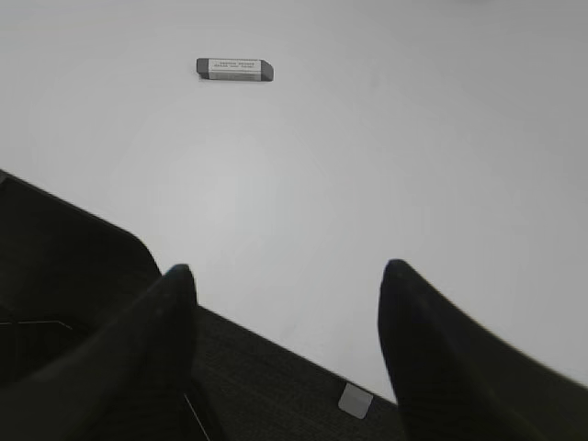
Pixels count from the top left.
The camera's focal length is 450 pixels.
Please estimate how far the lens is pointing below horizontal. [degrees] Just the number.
69

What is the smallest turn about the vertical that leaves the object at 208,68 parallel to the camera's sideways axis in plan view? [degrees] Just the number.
0

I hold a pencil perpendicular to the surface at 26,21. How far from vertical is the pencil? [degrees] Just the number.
0

